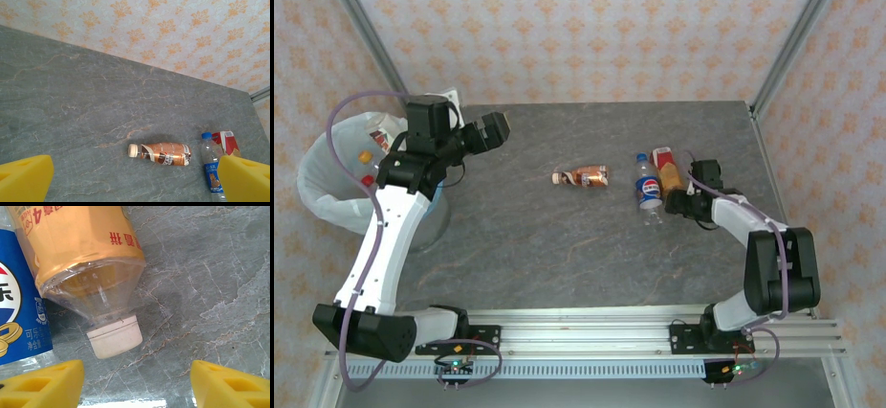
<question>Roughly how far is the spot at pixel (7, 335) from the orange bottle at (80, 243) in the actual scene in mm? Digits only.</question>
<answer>65</answer>
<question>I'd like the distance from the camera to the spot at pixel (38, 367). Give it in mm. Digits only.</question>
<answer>141</answer>
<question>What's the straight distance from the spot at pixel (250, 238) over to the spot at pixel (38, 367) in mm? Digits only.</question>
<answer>198</answer>
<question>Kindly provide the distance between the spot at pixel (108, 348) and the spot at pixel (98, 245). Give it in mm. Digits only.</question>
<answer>51</answer>
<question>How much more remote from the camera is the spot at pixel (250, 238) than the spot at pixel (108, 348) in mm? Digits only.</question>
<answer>32</answer>
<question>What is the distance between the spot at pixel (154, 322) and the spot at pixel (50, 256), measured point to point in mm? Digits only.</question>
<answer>84</answer>
